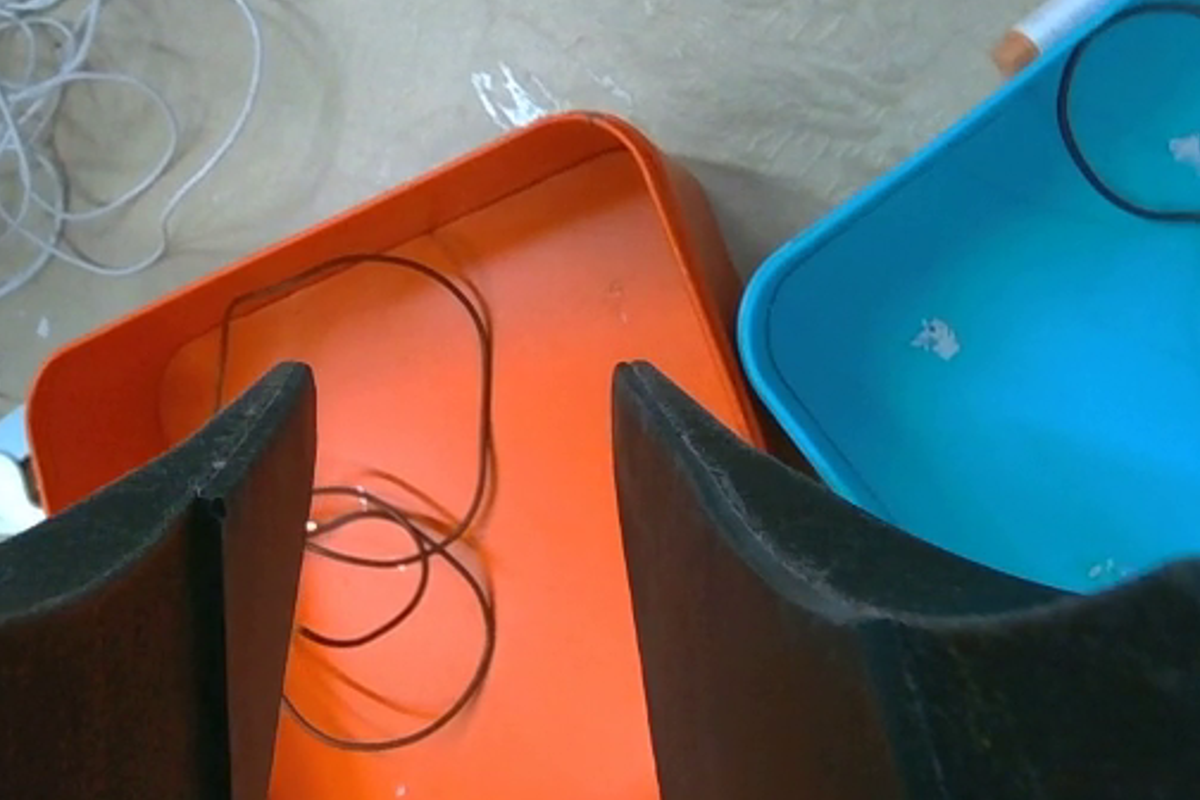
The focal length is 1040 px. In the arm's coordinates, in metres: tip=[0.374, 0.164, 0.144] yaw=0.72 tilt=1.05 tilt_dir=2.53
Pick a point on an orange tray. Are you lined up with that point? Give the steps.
Orange tray: at (586, 198)
Going straight down, the gripper lands at: (660, 379)
Gap right in the picture ≈ -0.019 m
Gap up in the picture ≈ 0.048 m
Picture right, in the arm's axes = (cos(yaw), sin(yaw)) = (cos(0.72), sin(0.72)) = (0.752, 0.659)
Picture up, in the arm's axes = (-sin(yaw), cos(yaw)) = (-0.659, 0.752)
Move = gap right · picture right + gap up · picture up = -0.019 · (0.752, 0.659) + 0.048 · (-0.659, 0.752) = (-0.046, 0.024) m
New position = tip + move = (0.374, 0.164) + (-0.046, 0.024) = (0.328, 0.188) m
Length of the move = √((-0.046)² + 0.024²) = 0.052 m
Lined up (within 0.02 m)? 0.052 ≥ 0.02, so no
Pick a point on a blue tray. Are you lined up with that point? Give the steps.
Blue tray: at (991, 377)
Going straight down, the gripper lands at: (660, 379)
Gap right in the picture ≈ 0.079 m
Gap up in the picture ≈ 0.000 m
Picture right, in the arm's axes = (cos(yaw), sin(yaw)) = (cos(0.72), sin(0.72)) = (0.752, 0.659)
Picture up, in the arm's axes = (-sin(yaw), cos(yaw)) = (-0.659, 0.752)
Move = gap right · picture right + gap up · picture up = 0.079 · (0.752, 0.659) + 0.000 · (-0.659, 0.752) = (0.059, 0.052) m
New position = tip + move = (0.374, 0.164) + (0.059, 0.052) = (0.433, 0.216) m
Length of the move = √(0.059² + 0.052²) = 0.079 m
Lined up (within 0.02 m)? 0.079 ≥ 0.02, so no
